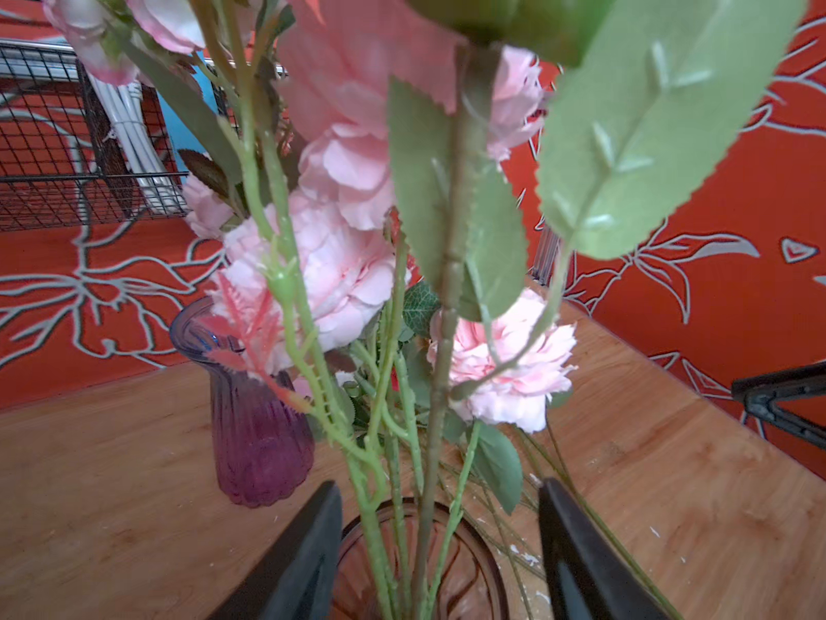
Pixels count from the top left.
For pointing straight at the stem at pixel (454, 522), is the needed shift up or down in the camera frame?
down
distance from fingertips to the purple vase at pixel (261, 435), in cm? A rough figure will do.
33 cm
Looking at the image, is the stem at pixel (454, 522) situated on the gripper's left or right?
right
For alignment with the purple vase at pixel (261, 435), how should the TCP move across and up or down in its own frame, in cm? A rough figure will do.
left: 18 cm and down: 19 cm
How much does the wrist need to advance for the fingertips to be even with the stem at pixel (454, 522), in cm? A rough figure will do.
6 cm
